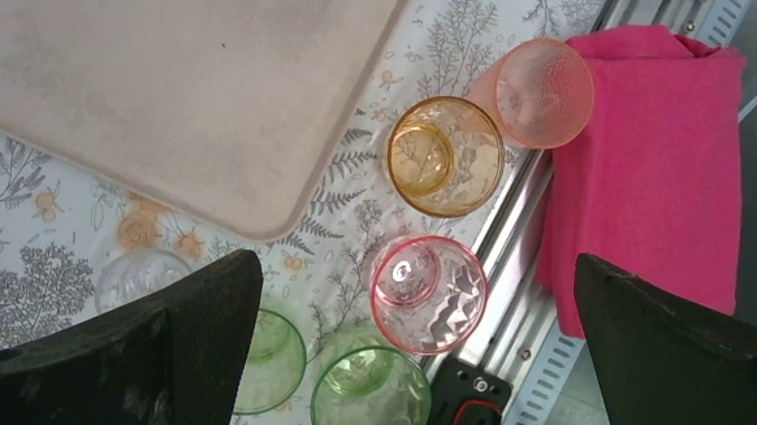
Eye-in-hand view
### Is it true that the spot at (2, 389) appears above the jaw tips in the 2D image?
No.

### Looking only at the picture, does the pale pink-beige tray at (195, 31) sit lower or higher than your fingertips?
Higher.

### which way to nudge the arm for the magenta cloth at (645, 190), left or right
Right.

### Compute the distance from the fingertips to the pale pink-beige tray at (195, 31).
12.8 in.

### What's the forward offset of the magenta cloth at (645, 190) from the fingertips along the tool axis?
8.1 in.

